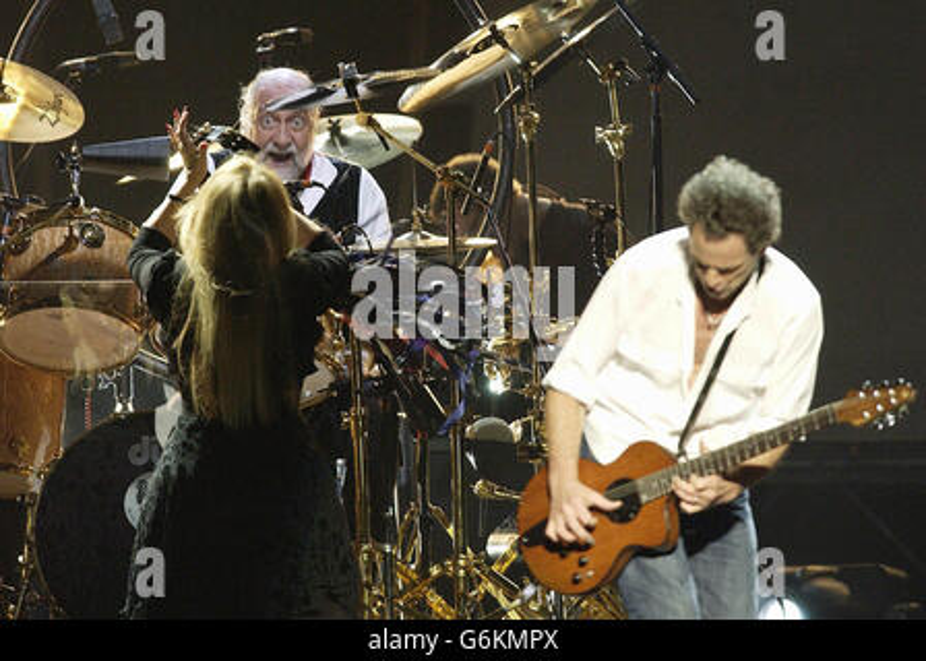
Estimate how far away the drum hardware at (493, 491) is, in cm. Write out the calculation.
Edge pixels: (472, 485), (519, 500)
Actual size parallel to the image plane ≈ 21.9 cm
Size in pixels = √((519 - 472)² + (500 - 485)²) = 49 px
Focal length ≈ 2620 px
Distance from the camera = focal length · actual size / size in pixels = 2620 · 21.9 / 49 = 1171.0 cm
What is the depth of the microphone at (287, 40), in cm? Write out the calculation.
Edge pixels: (254, 46), (312, 30)
Actual size parallel to the image plane ≈ 26.5 cm
Size in pixels = √((312 - 254)² + (46 - 30)²) = 60 px
Distance from the camera = focal length · actual size / size in pixels = 2620 · 26.5 / 60 = 1157.2 cm
